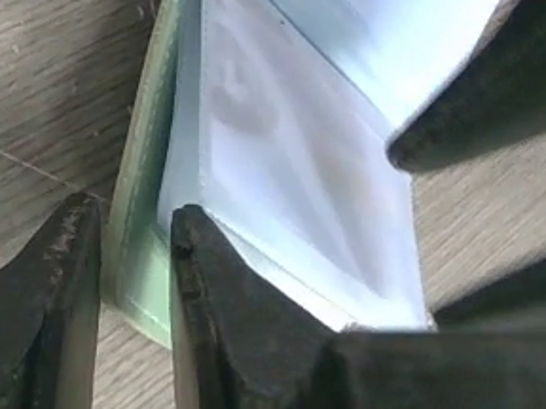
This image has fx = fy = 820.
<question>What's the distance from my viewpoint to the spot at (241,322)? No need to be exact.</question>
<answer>9 centimeters.</answer>
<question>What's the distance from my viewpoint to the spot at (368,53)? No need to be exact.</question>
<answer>20 centimeters.</answer>
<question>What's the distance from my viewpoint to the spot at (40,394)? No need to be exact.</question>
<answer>7 centimeters.</answer>
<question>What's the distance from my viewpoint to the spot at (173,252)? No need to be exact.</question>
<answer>11 centimeters.</answer>
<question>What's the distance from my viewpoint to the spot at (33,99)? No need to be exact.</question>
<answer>15 centimeters.</answer>
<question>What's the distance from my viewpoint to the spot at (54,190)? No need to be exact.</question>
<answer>16 centimeters.</answer>
